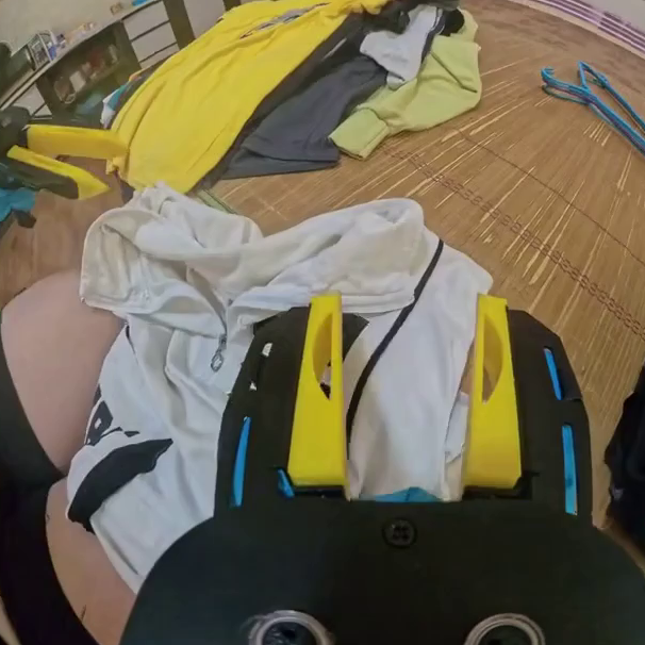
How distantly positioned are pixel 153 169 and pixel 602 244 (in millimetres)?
579

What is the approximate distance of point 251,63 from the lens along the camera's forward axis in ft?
1.277

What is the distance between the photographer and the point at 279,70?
0.357 m

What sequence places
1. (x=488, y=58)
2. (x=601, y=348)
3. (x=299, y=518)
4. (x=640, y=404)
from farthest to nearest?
(x=488, y=58), (x=601, y=348), (x=640, y=404), (x=299, y=518)

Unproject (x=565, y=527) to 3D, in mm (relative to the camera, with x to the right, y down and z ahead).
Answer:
(43, 41, 36)

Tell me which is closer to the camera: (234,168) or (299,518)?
(299,518)

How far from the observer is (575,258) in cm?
22.3

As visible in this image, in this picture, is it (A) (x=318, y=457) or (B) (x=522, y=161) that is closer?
(A) (x=318, y=457)

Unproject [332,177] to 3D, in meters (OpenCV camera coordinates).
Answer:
(0.006, -0.160, 0.309)

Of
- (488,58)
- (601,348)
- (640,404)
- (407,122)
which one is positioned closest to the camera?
(640,404)

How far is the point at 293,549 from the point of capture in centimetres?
4.7

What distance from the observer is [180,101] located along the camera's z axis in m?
0.390

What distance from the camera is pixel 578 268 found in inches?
8.61

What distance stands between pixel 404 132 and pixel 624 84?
0.879 m

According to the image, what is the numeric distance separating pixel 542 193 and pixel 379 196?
0.197 meters

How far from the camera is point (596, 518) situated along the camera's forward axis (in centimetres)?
13.9

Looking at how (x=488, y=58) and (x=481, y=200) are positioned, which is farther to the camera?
(x=488, y=58)

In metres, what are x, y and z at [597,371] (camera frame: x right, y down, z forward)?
(0.230, 0.049, 0.180)

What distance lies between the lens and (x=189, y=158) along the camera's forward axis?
34.5cm

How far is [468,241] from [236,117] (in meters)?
0.342

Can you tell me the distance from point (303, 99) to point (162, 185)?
0.735 feet

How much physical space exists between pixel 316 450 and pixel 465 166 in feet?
1.139

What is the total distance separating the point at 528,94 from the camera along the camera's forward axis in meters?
0.352
